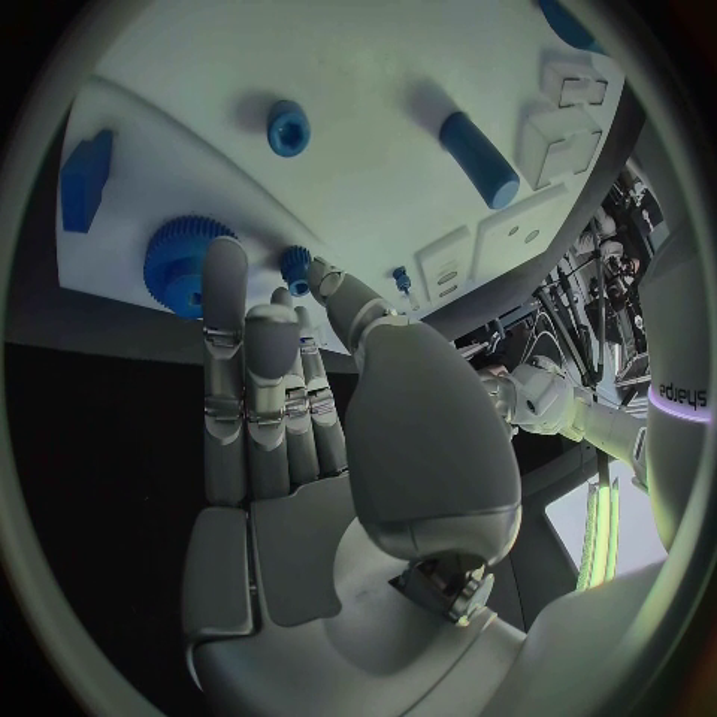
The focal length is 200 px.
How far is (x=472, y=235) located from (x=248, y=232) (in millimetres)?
187

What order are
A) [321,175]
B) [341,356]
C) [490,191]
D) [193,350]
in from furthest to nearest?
[341,356] → [193,350] → [321,175] → [490,191]

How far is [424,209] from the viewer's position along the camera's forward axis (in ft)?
0.391

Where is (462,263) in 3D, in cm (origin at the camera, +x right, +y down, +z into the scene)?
(11.7, -8.1, 19.0)

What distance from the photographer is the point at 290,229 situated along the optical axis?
10.5 cm

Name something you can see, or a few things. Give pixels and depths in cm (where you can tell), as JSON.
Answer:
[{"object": "blue knob", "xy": [289, 127]}, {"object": "blue gear", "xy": [178, 268], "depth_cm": 7.3}, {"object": "blue cylinder", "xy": [478, 157], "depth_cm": 5.5}, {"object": "small blue peg", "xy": [296, 265], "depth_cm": 11.6}]

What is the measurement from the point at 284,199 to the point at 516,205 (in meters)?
0.196

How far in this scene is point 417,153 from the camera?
7.8 centimetres

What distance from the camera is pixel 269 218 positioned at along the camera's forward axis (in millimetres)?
94

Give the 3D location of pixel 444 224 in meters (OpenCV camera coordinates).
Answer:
(0.073, -0.086, 0.140)

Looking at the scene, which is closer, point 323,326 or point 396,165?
point 396,165

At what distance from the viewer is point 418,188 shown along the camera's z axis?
0.101 meters

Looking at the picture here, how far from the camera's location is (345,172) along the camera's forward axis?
0.264ft

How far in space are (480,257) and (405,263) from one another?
95 mm

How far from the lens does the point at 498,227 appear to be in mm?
145

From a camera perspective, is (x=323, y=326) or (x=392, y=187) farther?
(x=323, y=326)

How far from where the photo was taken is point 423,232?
0.142 meters

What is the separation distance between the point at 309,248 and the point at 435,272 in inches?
5.16
